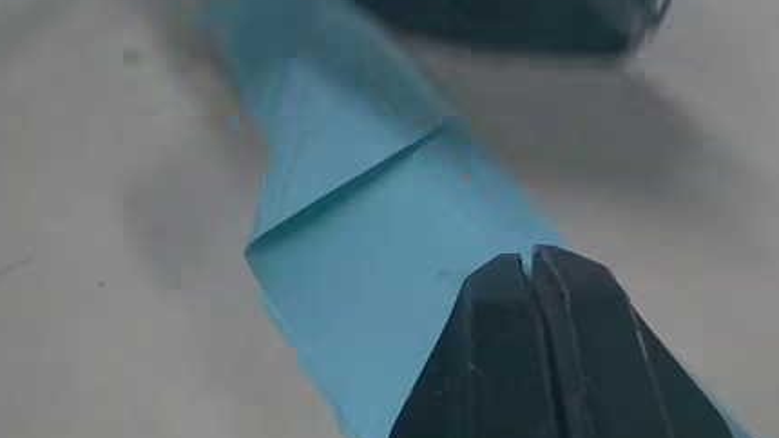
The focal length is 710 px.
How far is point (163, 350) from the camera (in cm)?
11.4
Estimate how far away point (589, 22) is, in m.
0.078
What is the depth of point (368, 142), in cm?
12.0
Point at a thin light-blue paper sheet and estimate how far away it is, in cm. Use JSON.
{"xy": [384, 207], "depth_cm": 11.5}
